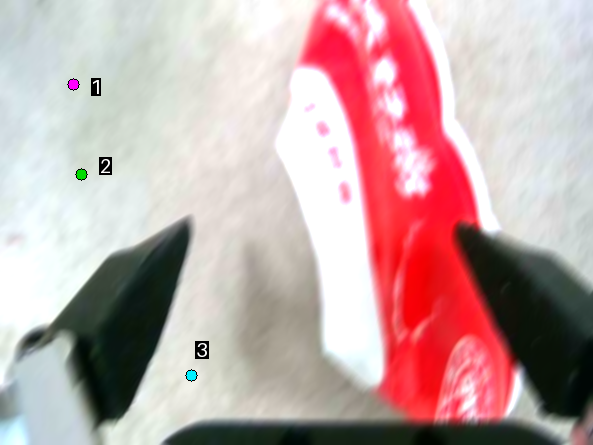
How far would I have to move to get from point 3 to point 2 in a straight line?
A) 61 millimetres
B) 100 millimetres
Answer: B)
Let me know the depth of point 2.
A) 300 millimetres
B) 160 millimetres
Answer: B)
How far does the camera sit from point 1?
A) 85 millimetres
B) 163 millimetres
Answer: B)
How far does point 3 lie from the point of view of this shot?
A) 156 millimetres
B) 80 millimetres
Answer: A)
